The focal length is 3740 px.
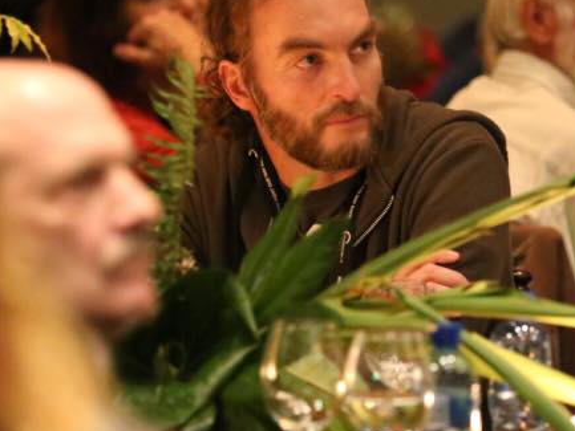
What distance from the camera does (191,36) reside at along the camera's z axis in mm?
8469

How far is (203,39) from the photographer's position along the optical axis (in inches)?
294

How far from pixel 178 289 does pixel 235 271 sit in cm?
222

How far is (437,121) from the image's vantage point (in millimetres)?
6666

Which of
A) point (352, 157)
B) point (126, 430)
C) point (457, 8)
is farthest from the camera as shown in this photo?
point (457, 8)

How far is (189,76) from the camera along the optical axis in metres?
4.26

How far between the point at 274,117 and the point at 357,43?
0.66 ft

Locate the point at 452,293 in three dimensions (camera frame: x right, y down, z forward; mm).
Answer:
(187, 89, 4253)

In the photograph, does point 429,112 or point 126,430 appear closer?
point 126,430

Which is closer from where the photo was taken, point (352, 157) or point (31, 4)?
point (352, 157)

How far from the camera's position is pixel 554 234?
271 inches

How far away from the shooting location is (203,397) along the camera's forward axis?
13.8ft

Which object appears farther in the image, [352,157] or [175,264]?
[352,157]

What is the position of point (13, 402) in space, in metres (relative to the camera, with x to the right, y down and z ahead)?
(-0.17, 0.12, 2.31)

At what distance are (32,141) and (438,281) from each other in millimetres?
2308

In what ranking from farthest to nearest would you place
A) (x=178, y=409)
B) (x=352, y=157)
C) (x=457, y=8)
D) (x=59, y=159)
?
(x=457, y=8)
(x=352, y=157)
(x=178, y=409)
(x=59, y=159)

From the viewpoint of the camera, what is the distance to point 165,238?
14.0ft

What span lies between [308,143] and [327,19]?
0.89 feet

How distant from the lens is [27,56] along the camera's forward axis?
8741 millimetres

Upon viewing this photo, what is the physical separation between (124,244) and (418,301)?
0.95 m

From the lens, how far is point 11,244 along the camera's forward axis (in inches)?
93.3

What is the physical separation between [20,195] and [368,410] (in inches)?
35.8

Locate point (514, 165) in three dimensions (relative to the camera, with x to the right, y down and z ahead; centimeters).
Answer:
(48, -11, 796)
